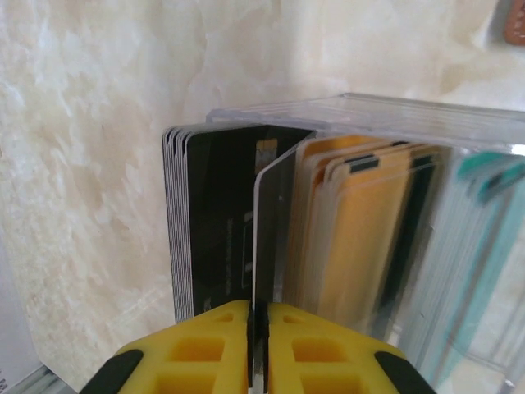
Question: The credit card @ (271, 205) within 2 centimeters of the fingers' ends? True or false?
Answer: false

